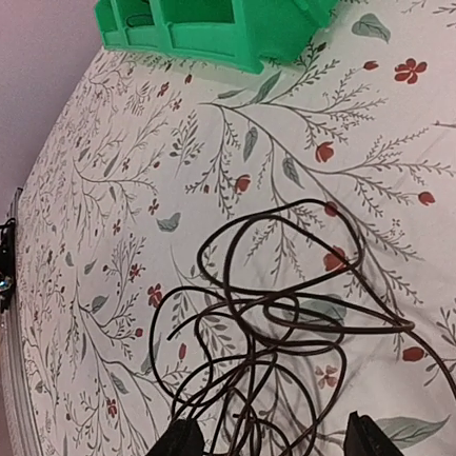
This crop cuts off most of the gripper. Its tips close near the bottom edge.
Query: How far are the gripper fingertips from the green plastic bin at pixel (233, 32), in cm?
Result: roughly 19.6 centimeters
